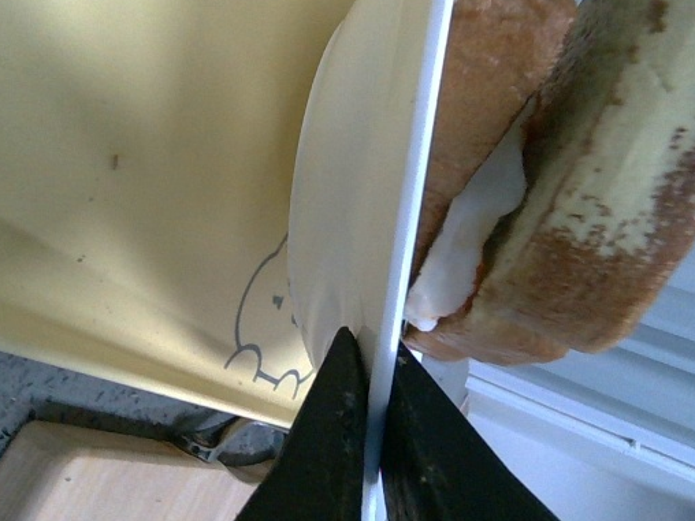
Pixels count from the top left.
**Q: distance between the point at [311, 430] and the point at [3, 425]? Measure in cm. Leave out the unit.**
8

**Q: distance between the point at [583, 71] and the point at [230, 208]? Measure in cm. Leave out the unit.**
9

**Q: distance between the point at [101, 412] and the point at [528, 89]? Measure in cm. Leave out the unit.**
13

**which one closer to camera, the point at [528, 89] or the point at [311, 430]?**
point at [311, 430]

